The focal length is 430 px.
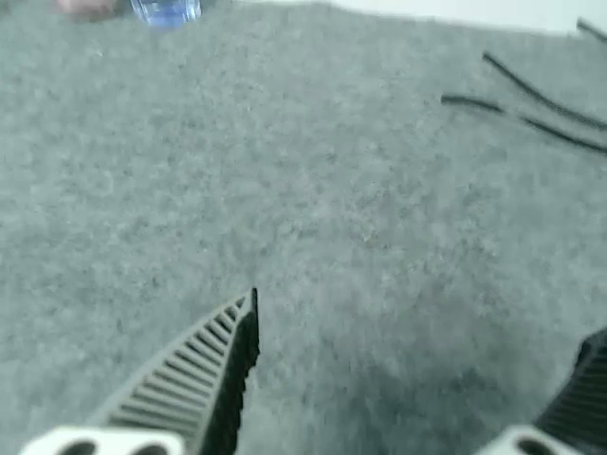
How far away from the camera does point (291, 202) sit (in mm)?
272

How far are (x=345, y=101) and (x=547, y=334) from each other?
211mm

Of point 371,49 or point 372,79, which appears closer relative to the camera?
point 372,79

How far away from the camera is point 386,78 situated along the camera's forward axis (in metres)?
0.35

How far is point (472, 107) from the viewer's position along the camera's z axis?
1.078 ft

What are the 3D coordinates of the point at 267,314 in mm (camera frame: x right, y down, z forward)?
(-18, 46, 229)

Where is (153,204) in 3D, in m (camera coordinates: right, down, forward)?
(-0.094, -0.015, 0.271)

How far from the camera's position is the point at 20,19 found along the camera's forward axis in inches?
16.08

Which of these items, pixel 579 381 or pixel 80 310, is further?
pixel 80 310

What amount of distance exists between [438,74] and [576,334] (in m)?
0.23

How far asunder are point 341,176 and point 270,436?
163mm

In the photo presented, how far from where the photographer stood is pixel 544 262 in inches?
9.73

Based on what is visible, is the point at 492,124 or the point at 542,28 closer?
the point at 492,124

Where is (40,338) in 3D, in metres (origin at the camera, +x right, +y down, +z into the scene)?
(-0.135, 0.057, 0.222)

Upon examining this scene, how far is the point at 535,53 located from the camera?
1.224 ft

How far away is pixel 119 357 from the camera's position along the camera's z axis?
8.48 inches

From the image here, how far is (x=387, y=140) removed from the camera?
30.7cm

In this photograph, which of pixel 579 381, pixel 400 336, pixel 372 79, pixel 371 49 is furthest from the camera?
pixel 371 49

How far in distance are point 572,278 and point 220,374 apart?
0.23 metres

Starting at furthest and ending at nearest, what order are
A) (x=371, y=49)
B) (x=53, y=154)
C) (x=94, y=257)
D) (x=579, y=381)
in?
(x=371, y=49), (x=53, y=154), (x=94, y=257), (x=579, y=381)

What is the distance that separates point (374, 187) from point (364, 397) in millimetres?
133

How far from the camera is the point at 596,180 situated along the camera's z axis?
284 mm

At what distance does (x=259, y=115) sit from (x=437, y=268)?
0.567ft
